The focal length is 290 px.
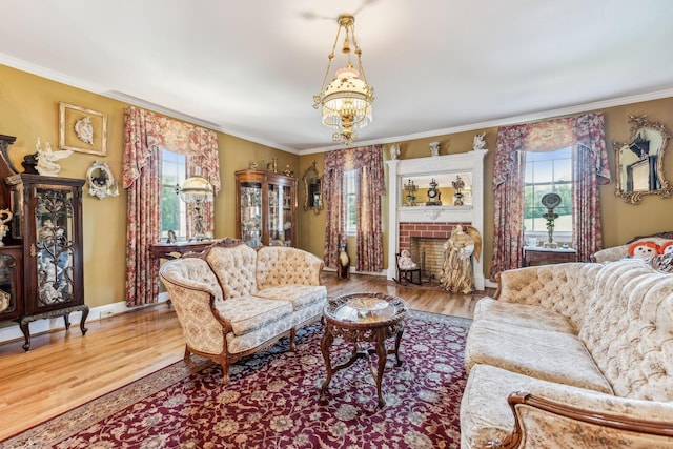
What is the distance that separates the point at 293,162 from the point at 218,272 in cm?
441

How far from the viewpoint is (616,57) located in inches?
117

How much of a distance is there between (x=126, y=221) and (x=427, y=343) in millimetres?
3994

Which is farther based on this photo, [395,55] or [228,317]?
[395,55]

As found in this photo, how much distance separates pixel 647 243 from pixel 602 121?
1.75 m

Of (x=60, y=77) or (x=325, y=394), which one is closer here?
(x=325, y=394)

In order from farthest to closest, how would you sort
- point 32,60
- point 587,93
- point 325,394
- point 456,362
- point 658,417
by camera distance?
point 587,93 > point 32,60 > point 456,362 > point 325,394 > point 658,417

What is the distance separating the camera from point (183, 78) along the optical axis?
333 centimetres

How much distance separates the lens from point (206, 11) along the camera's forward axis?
2.28 meters

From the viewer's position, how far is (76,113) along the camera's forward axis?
3439mm

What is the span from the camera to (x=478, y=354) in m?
1.72

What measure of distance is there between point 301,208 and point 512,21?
17.5 feet

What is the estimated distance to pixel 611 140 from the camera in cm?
416

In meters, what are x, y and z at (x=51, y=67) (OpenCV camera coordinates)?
(-3.07, -1.68, 3.14)

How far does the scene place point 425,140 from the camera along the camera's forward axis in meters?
5.66

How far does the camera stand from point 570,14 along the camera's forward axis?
2.31 m

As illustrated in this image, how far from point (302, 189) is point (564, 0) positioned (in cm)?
554

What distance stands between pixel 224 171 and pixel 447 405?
4.78m

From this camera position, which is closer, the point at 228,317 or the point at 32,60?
the point at 228,317

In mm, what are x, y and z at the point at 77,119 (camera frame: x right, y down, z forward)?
(-3054, -1239, 3451)

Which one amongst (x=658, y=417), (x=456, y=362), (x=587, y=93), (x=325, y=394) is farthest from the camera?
(x=587, y=93)

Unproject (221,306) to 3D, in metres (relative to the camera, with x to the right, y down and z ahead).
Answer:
(-1.07, 0.76, 2.71)

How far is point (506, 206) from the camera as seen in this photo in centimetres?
485
